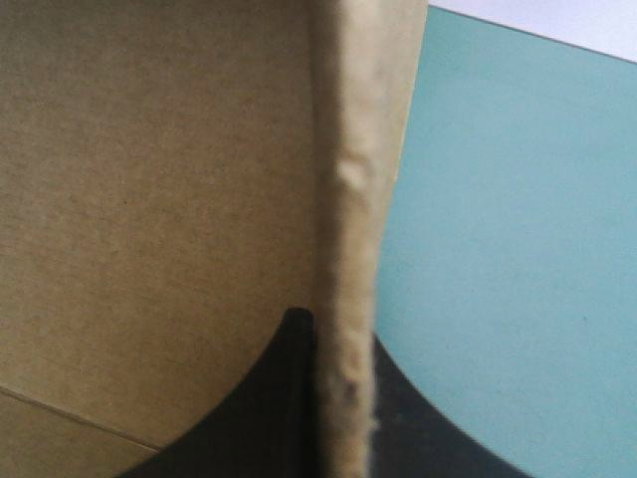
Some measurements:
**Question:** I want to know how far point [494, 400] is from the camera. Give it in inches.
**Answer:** 12.4 in from the camera.

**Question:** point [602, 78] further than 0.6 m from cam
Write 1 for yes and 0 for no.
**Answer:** 0

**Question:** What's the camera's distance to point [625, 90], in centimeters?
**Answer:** The camera is 37.6 cm from point [625, 90].

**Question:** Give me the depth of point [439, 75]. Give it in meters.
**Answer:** Estimated at 0.397 m.

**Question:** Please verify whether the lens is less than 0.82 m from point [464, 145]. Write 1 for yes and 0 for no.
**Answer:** 1

